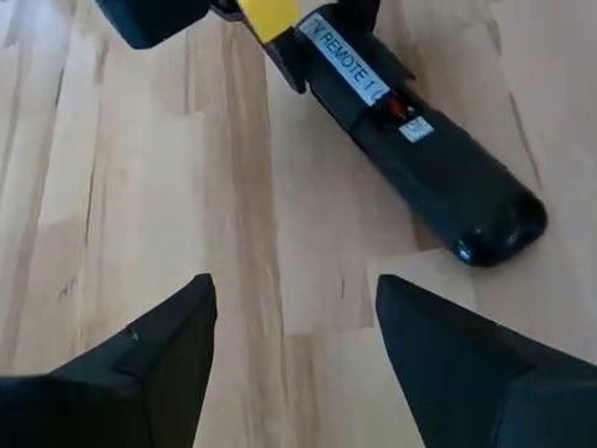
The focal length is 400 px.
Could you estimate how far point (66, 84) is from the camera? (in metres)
Estimated at 0.318 m.
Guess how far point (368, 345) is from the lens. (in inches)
Approximately 7.3 in.
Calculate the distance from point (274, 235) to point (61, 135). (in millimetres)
Just about 203 mm.
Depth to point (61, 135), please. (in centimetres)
29.8 cm.
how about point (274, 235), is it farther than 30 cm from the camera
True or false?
False
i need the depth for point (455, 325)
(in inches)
Point (455, 325) sits about 3.0 in away.
